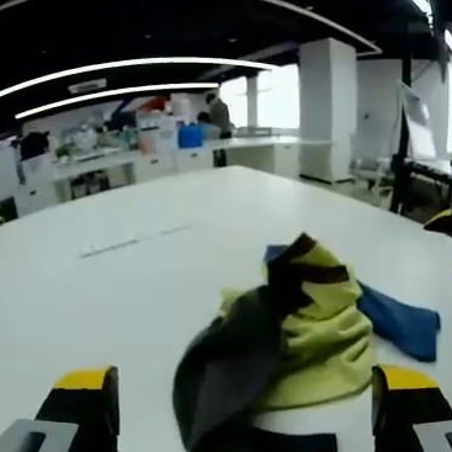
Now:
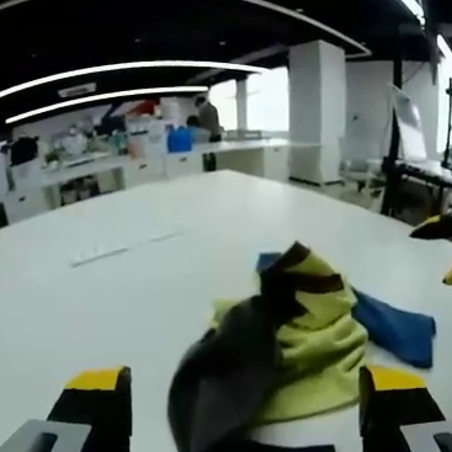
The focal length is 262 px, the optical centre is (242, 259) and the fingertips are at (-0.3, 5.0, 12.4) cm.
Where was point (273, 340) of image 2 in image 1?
[279, 329]
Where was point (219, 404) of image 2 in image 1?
[224, 390]
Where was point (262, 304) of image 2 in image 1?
[269, 294]
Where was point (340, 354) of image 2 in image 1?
[345, 344]
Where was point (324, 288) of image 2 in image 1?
[329, 279]
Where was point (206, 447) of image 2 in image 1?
[208, 429]
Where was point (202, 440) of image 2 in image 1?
[204, 423]
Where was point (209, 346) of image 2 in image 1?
[217, 333]
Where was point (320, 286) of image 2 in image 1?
[326, 277]
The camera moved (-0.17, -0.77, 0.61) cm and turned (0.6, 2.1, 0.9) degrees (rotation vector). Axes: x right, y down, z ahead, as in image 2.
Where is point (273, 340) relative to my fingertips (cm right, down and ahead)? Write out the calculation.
In image 1: (279, 329)
Lens distortion: small
Without the rotation = (279, 329) rotated by (-0.6, -2.1, -0.9) degrees = (270, 331)
Disparity in y = 331 - 340 = -9 px, too small to triangulate
Depth ≈ 24.6 cm
Right of the camera ≈ 3.0 cm
Down from the camera ≈ 7.9 cm
Offset = (right, down, depth) - fingertips = (3.0, 7.9, 24.6) - (-0.3, 5.0, 12.4) = (3.3, 2.9, 12.2) cm
Would closing now pinch that exact spot? no
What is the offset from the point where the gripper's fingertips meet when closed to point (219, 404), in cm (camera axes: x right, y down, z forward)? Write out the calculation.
In image 1: (224, 390)
Lens distortion: too large to triangulate
Depth ≈ 18.0 cm
Right of the camera ≈ -1.8 cm
Down from the camera ≈ 11.2 cm
Offset = (right, down, depth) - fingertips = (-1.8, 11.2, 18.0) - (-0.3, 5.0, 12.4) = (-1.5, 6.2, 5.6) cm
Would closing now pinch that exact spot? no
